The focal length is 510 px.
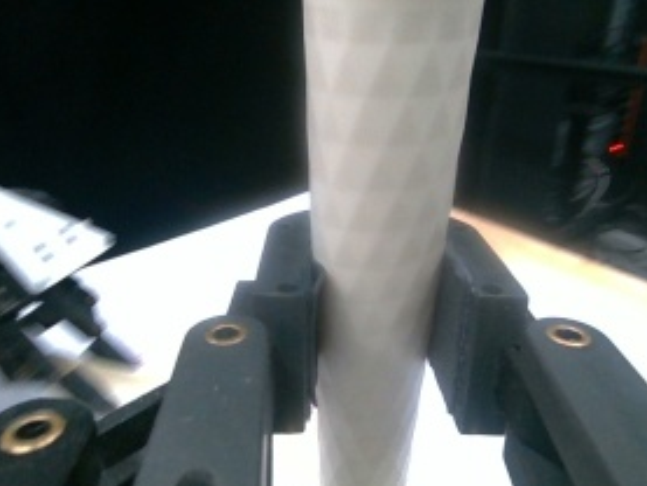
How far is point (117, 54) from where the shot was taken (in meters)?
0.986

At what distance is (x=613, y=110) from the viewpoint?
5.759 feet

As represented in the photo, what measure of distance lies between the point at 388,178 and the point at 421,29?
21 mm

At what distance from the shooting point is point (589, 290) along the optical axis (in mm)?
488

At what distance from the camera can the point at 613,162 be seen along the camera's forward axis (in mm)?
1807

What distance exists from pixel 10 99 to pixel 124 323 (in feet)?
2.195

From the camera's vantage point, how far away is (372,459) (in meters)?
0.104

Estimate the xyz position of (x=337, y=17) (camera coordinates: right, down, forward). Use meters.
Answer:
(0.002, -0.030, 0.067)

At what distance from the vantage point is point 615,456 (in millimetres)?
50

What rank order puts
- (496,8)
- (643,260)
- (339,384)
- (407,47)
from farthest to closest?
(643,260) > (496,8) > (339,384) > (407,47)

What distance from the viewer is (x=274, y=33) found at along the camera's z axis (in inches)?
46.46

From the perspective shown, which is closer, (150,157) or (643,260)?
(150,157)

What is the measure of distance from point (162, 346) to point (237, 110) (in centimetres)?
86.6

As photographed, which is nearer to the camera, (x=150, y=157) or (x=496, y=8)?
(x=150, y=157)

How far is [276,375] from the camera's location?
0.079 meters

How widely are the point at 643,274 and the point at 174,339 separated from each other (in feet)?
5.668

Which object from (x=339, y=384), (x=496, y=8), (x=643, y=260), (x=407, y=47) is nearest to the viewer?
(x=407, y=47)

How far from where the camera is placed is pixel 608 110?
1.751m

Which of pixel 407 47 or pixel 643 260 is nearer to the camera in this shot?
pixel 407 47

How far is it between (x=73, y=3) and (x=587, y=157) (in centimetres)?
162.7

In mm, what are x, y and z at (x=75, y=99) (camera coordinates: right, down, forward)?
(-472, -275, 965)

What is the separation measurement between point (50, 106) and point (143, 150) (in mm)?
199

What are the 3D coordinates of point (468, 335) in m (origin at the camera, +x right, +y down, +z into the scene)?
(0.022, 0.014, 0.078)
